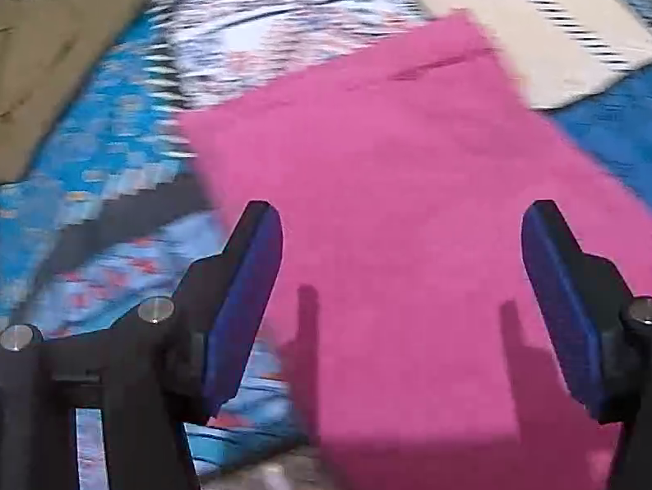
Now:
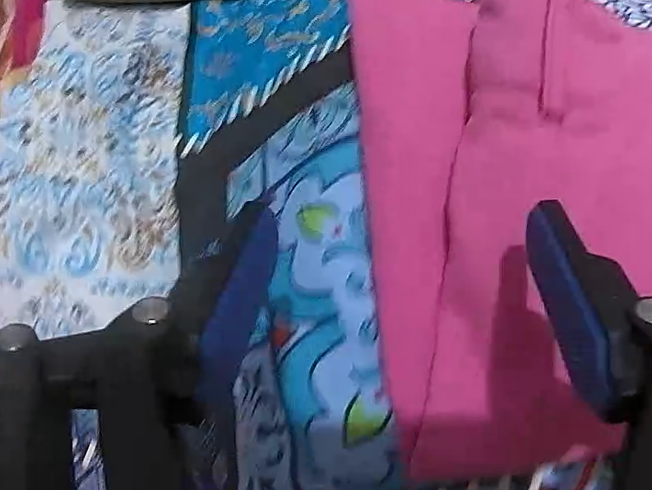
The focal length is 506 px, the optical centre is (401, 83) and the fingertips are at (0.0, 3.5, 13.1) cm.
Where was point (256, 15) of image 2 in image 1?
[33, 198]
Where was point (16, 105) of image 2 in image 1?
out of view
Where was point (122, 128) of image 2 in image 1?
out of view
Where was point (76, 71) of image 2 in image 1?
out of view
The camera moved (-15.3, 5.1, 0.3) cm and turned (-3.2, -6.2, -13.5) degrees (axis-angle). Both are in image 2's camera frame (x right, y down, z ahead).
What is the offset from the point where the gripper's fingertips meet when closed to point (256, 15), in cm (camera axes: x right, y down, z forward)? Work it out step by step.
In image 1: (33, 198)
Lens distortion: too large to triangulate
Estimated depth: about 31.3 cm
Right of the camera: about -9.3 cm
Down from the camera: about -4.4 cm
Offset = (right, down, depth) - fingertips = (-9.3, -4.4, 31.3) - (0.0, 3.5, 13.1) = (-9.3, -7.9, 18.2) cm
Would closing now pinch that exact spot? no
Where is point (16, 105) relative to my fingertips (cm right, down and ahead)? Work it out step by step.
In image 1: out of view, so can't triangulate
Estimated depth: about 22.4 cm
Right of the camera: about -21.8 cm
Down from the camera: about 1.2 cm
Offset = (right, down, depth) - fingertips = (-21.8, 1.2, 22.4) - (0.0, 3.5, 13.1) = (-21.8, -2.3, 9.3) cm
Would closing now pinch that exact spot? no
